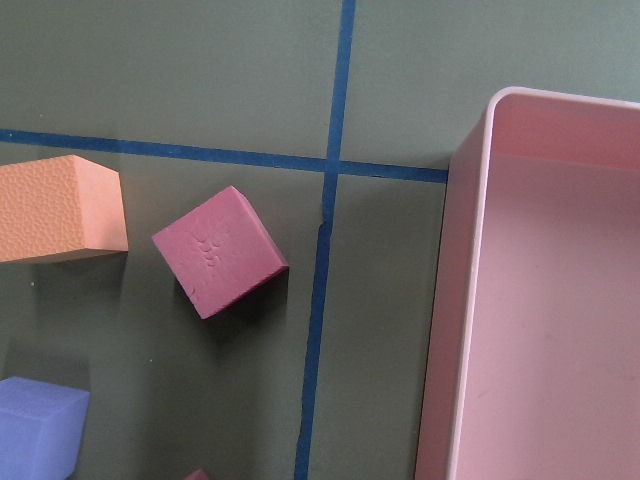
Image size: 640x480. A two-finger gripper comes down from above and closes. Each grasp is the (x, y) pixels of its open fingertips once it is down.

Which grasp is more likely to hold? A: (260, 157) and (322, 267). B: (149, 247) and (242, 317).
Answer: B

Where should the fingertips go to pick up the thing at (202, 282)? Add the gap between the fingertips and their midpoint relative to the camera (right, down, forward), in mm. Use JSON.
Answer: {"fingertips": [[177, 285], [279, 219]], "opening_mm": 84, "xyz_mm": [-65, 9, 321]}

